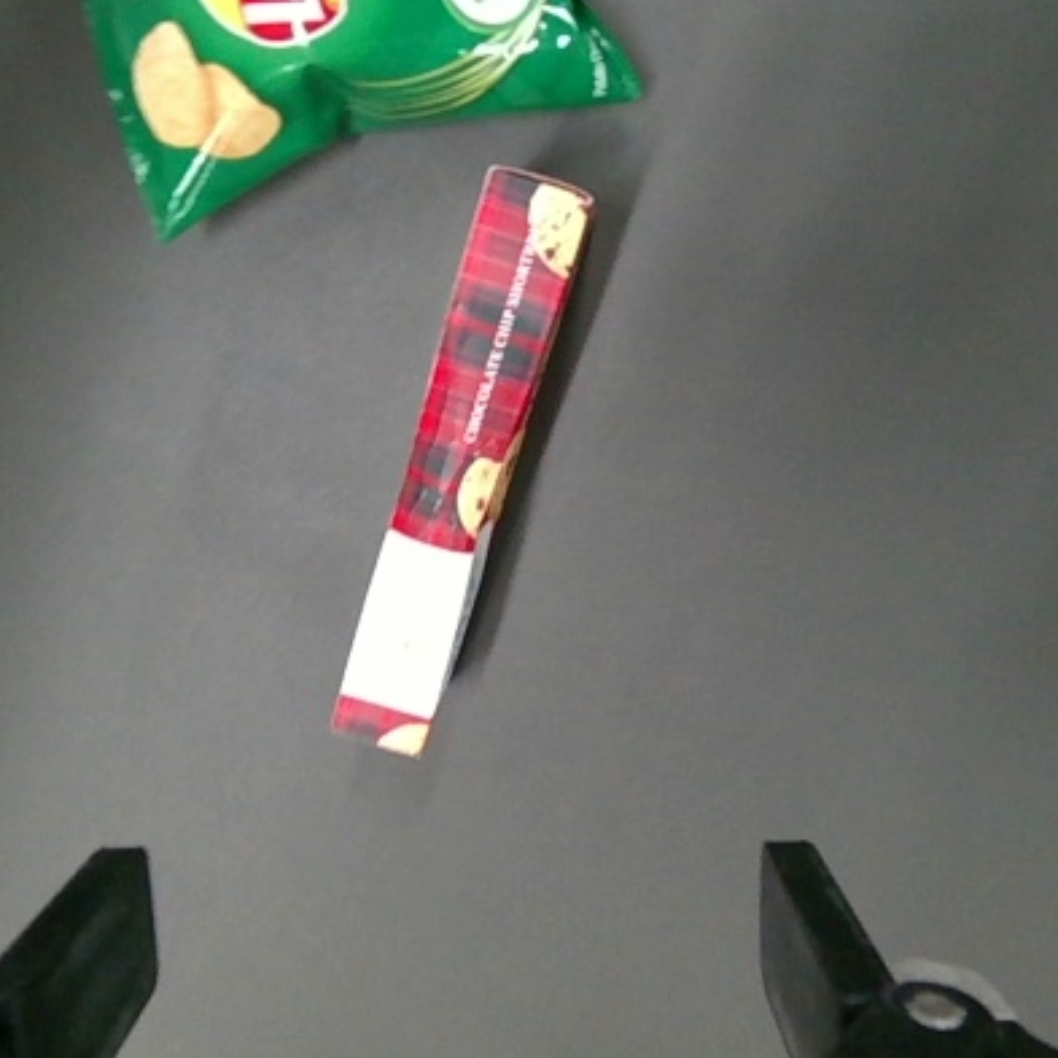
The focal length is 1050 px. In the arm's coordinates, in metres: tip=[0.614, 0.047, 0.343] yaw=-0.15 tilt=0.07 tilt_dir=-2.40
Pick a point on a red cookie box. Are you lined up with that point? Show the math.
Red cookie box: pixel (467, 459)
Where the gripper would land: (527, 466)
Gap right in the picture: about -0.019 m
Gap up in the picture: about 0.018 m
Picture right, in the arm's axes = (cos(yaw), sin(yaw)) = (cos(-0.15), sin(-0.15)) = (0.989, -0.149)
Picture up, in the arm's axes = (-sin(yaw), cos(yaw)) = (0.149, 0.989)
Move = gap right * picture right + gap up * picture up = -0.019 * (0.989, -0.149) + 0.018 * (0.149, 0.989) = (-0.016, 0.021) m
Goal = tip + move = (0.614, 0.047) + (-0.016, 0.021) = (0.598, 0.068) m
Distance to move = sqrt((-0.016)^2 + 0.021^2) = 0.026 m
Lined up (within 0.02 m)? 0.026 >= 0.02, so no
